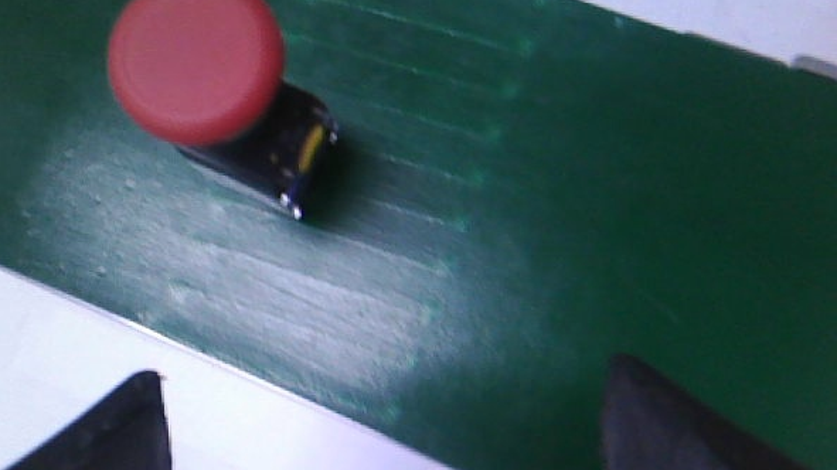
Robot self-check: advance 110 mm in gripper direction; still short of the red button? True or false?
false
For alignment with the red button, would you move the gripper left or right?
left
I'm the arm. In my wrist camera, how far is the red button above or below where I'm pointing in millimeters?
56 up
